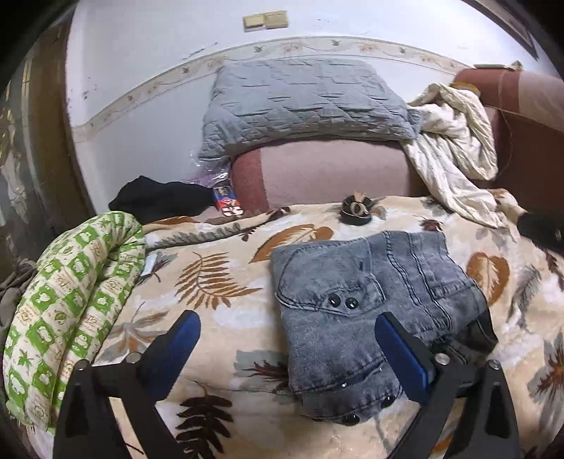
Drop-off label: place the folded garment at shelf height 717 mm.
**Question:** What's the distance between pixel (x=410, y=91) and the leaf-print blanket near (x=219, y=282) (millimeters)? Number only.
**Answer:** 819

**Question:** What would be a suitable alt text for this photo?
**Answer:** A robot gripper's view of a crumpled denim item and assorted fabrics on a leaf-patterned cover.

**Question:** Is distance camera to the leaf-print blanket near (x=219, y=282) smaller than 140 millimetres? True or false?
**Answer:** False

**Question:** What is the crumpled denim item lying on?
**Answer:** The denim item is lying on a cream cover printed with leaves.

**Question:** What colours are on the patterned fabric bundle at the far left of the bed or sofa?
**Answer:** Green and white

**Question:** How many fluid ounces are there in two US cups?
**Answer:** There are 16 US fluid ounces in two US cups.

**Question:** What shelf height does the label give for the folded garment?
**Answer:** The label gives a shelf height of 717 mm.

